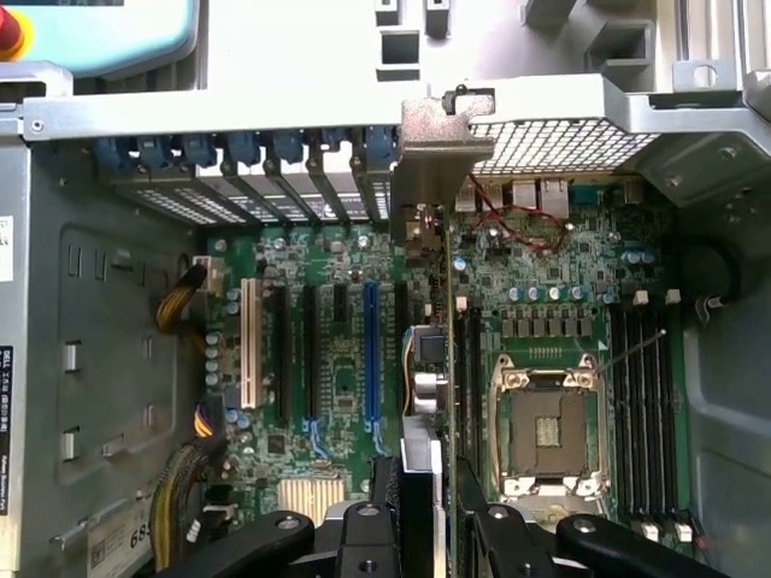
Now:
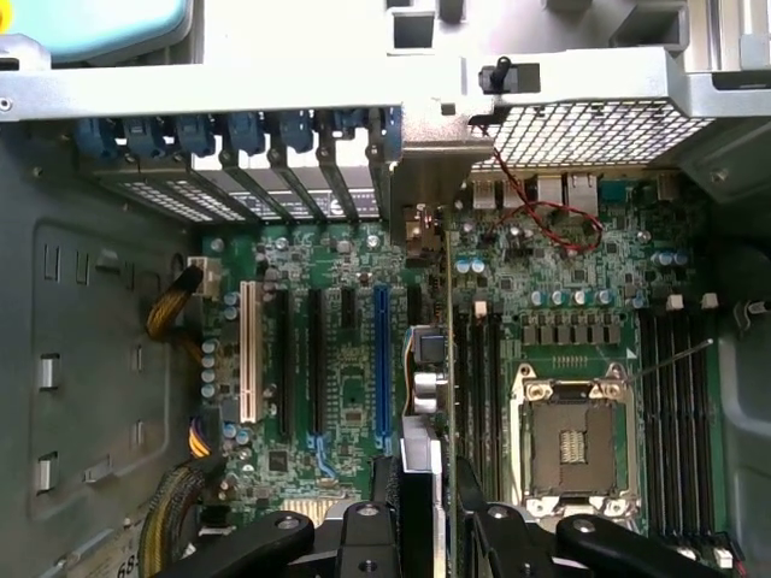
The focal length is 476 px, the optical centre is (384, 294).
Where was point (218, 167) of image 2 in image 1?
[220, 175]
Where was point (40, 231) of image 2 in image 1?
[65, 234]
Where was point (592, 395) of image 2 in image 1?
[565, 384]
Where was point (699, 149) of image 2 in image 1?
[655, 158]
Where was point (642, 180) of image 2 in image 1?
[612, 184]
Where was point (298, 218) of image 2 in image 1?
[294, 220]
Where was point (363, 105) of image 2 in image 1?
[347, 124]
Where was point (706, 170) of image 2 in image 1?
[662, 177]
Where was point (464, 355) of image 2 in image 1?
hidden
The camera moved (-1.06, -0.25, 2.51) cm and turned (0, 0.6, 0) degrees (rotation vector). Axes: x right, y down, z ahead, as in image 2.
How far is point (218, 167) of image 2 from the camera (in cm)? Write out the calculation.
In image 1: (220, 175)
Lens distortion: small
Without the rotation = (220, 175) rotated by (0, -0.6, 0) degrees = (214, 175)
Parallax in y = 175 - 167 = 8 px, too small to triangulate
Depth ≈ 20.3 cm
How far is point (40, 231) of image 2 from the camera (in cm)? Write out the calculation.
In image 1: (65, 234)
Lens distortion: small
Without the rotation = (65, 234) rotated by (0, -0.6, 0) degrees = (58, 234)
Parallax in x = 58 - 40 = 18 px
Pixels from centre = 58 - 384 = -326 px
Depth = (focal length · move right - pixels from centre · move ahead) / parallax = (476 · (-1.06) - (-326) · 2.51) / 18 = (-504.56 - (-818.26)) / 18 = 313.7 / 18 = 17.4 cm
